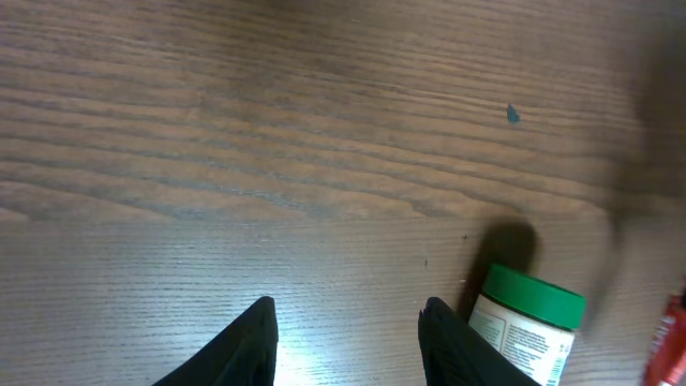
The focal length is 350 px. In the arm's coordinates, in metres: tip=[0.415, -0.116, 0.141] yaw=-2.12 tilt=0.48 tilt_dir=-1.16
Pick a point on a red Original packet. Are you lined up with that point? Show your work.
Red Original packet: pixel (666, 368)
Spot straight below the gripper: (280, 227)
Error right in the image ≈ 0.393 m
Error up in the image ≈ -0.162 m
Image right, in the arm's axes = (cos(yaw), sin(yaw)) = (cos(-2.12), sin(-2.12)) = (-0.522, -0.853)
Image up, in the arm's axes = (-sin(yaw), cos(yaw)) = (0.853, -0.522)
Move = error right · image right + error up · image up = 0.393 · (-0.522, -0.853) + (-0.162) · (0.853, -0.522) = (-0.343, -0.251) m
Target = tip + move = (0.415, -0.116) + (-0.343, -0.251) = (0.072, -0.367) m
Distance to move = √((-0.343)² + (-0.251)²) = 0.425 m
Lined up (within 0.02 m)? 0.425 ≥ 0.02, so no
